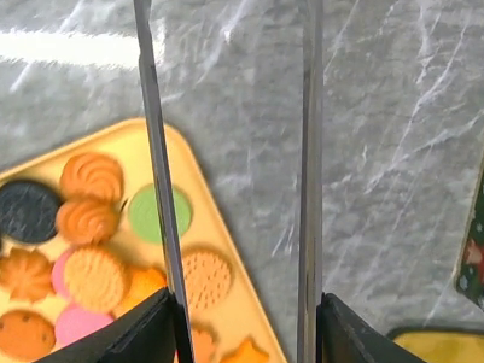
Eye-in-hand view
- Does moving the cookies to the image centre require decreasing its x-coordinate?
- no
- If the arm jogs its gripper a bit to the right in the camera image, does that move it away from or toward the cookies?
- away from
